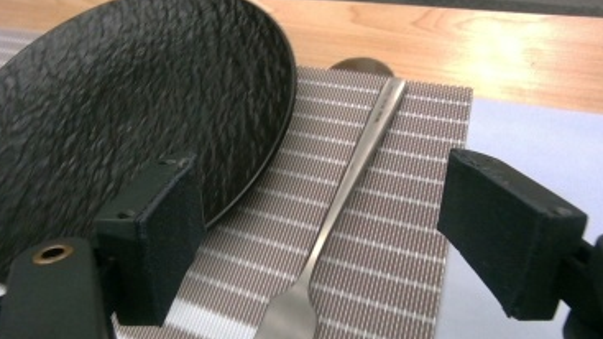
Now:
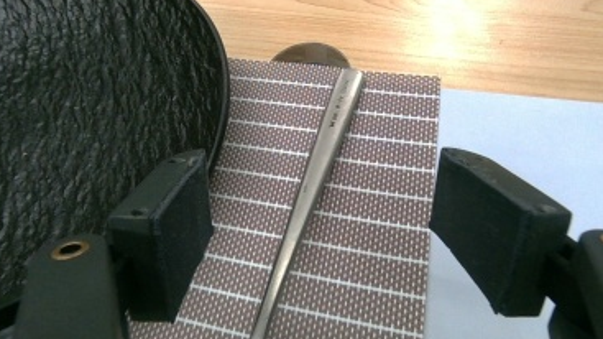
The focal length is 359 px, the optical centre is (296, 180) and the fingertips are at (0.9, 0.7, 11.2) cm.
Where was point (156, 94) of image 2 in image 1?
[235, 89]
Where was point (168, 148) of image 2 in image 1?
[243, 130]
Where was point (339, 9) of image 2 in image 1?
[389, 30]
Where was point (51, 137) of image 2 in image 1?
[150, 118]
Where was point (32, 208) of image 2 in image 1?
[132, 169]
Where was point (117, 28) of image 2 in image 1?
[206, 37]
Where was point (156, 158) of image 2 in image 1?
[233, 137]
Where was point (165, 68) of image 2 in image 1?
[243, 69]
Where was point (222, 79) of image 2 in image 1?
[291, 79]
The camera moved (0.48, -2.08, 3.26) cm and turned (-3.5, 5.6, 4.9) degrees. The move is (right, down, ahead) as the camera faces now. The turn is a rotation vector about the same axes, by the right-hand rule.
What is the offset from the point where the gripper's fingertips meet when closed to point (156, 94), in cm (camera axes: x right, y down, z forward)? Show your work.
Match in image 1: (235, 89)
Lens distortion: small
Corrected for the turn = (235, 89) rotated by (3.5, -5.6, -4.9) degrees = (188, 70)
Disparity in x = 188 - 156 = 32 px
Pixels from centre = 188 - 296 = -108 px
Depth = (focal length * move right - pixels from centre * move ahead) / disparity = (359 * 0.48 - (-108) * 3.26) / 32 = (172.32 - (-352.08)) / 32 = 524.4 / 32 = 16.4 cm
Right of the camera = (x - centre x) * depth / focal length = (156 - 296) * 16.4 / 359 = -6.4 cm
Down from the camera = (y - centre y) * depth / focal length = (94 - 180) * 16.4 / 359 = -3.9 cm
Offset = (right, down, depth) - fingertips = (-6.4, -3.9, 16.4) - (0.9, 0.7, 11.2) = (-7.3, -4.6, 5.2) cm
Would the fingertips close on that exact spot? no
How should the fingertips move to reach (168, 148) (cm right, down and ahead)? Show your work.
Match in image 1: (243, 130)
Lens distortion: small
Corrected for the turn = (243, 130) rotated by (3.5, -5.6, -4.9) degrees = (201, 113)
Disparity in y = 113 - 148 = -35 px
Pixels from centre = 113 - 180 = -67 px
Depth = (focal length * move down - pixels from centre * move ahead) / disparity = (359 * (-2.08) - (-67) * 3.26) / (-35) = (-746.72 - (-218.42)) / (-35) = -528.3 / (-35) = 15.1 cm
Right of the camera = (x - centre x) * depth / focal length = (168 - 296) * 15.1 / 359 = -5.4 cm
Down from the camera = (y - centre y) * depth / focal length = (148 - 180) * 15.1 / 359 = -1.3 cm
Offset = (right, down, depth) - fingertips = (-5.4, -1.3, 15.1) - (0.9, 0.7, 11.2) = (-6.3, -2.0, 3.9) cm
Would the fingertips close on that exact spot? no
